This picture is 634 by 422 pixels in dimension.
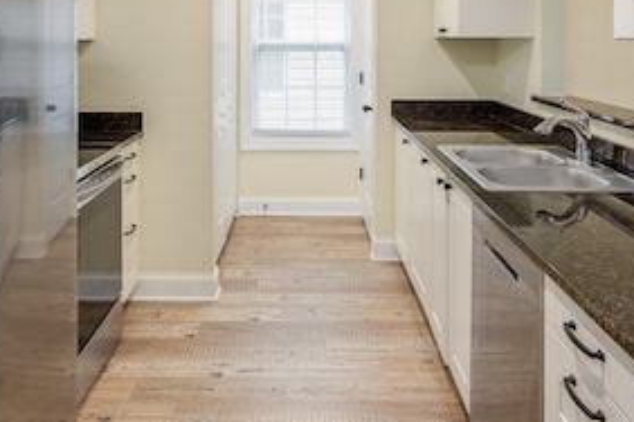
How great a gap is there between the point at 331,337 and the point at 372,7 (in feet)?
7.75

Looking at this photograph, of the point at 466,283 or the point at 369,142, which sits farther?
the point at 369,142

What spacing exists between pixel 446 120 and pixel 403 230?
2.56ft

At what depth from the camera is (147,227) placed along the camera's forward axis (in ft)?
15.2

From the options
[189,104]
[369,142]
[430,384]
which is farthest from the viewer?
[369,142]

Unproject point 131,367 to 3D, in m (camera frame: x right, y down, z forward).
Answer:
(-0.81, 0.67, 3.75)

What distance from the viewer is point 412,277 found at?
4716 millimetres

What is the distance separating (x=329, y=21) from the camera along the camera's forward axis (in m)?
6.73

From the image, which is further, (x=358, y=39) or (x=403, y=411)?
(x=358, y=39)

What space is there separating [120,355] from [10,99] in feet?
7.75

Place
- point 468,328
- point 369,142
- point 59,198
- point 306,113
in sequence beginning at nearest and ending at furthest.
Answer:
point 59,198, point 468,328, point 369,142, point 306,113

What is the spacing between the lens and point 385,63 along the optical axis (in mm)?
5347

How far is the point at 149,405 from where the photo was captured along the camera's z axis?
3.36 m

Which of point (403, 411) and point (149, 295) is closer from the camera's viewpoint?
point (403, 411)

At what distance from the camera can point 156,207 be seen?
182 inches

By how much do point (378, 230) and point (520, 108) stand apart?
1.26 m

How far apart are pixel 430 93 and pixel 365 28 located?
1014mm

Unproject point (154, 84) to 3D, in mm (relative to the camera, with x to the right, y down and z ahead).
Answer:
(-884, -690, 4505)

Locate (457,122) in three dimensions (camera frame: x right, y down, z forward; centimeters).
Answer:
(87, -56, 525)

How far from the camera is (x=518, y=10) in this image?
4579 mm

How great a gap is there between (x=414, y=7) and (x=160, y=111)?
5.99 feet

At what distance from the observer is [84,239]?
332 centimetres

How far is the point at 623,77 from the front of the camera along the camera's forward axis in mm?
6125
